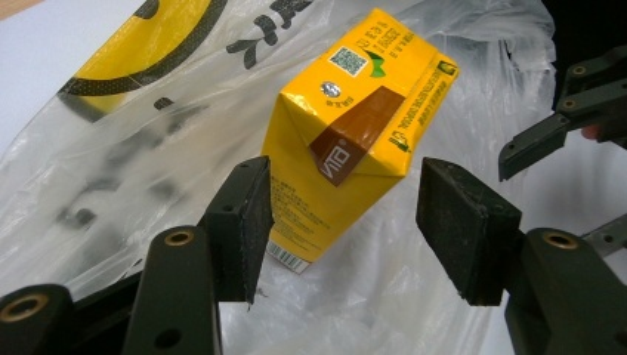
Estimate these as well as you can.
I want to know how far the yellow drink carton near (352, 139) is from the spot at pixel (299, 194). (in cm) Round it. Not visible? Then just say none.
4 cm
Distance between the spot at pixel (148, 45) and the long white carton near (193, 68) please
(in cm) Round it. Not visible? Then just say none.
none
Which one's nearer, the plastic bag near (111, 170) or the spot at pixel (436, 33)? Not visible? Then just say none.
the plastic bag near (111, 170)
